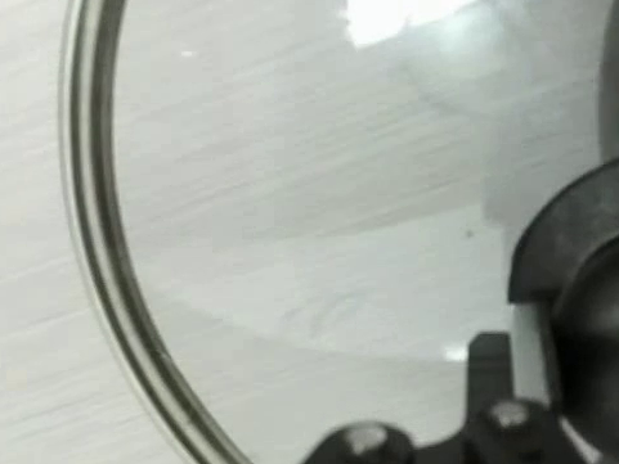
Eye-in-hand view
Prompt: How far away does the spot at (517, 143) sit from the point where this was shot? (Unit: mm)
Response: 336 mm

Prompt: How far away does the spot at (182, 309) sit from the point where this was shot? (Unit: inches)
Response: 15.4 in

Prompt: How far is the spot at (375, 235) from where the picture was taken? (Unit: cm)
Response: 36.3 cm

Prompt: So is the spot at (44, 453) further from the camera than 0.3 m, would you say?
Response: yes

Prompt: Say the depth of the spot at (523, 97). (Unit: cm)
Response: 32.8 cm

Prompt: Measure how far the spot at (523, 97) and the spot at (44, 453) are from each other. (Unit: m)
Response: 0.261 m

